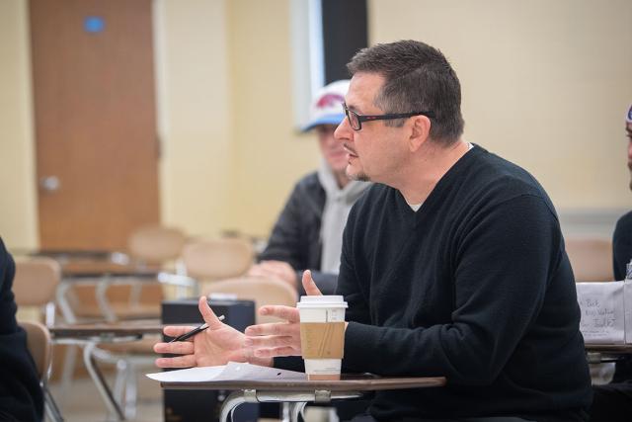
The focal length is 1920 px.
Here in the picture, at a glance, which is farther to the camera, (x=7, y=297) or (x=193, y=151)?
(x=193, y=151)

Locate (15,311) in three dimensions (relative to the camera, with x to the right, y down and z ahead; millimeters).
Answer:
(-855, 287, 5457)

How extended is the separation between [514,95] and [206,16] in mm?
5156

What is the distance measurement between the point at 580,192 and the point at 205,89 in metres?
5.73

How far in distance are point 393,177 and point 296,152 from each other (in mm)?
11016

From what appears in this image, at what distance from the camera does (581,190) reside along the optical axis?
10.6m

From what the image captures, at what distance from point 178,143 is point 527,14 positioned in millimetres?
5108

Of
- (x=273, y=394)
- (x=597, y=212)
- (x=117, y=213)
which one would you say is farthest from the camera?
(x=117, y=213)

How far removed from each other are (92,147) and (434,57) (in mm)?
10460

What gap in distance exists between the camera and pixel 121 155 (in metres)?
14.9

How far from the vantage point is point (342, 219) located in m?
8.02

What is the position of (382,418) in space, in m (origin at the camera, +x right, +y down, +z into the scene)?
(0.15, 0.47, 4.38)

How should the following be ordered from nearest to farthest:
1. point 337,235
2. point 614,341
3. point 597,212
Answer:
point 614,341
point 337,235
point 597,212

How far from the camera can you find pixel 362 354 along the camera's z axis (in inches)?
158

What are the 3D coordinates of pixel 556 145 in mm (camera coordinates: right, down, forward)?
(1348, -365, 10750)

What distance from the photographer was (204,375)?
3.98 metres

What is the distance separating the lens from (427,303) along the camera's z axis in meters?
4.23

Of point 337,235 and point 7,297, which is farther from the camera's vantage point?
point 337,235

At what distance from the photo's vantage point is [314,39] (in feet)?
50.5

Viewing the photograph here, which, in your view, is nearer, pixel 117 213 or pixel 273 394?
pixel 273 394

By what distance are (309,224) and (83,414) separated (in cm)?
343

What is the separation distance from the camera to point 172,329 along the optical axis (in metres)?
4.46

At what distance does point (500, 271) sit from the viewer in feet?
12.9
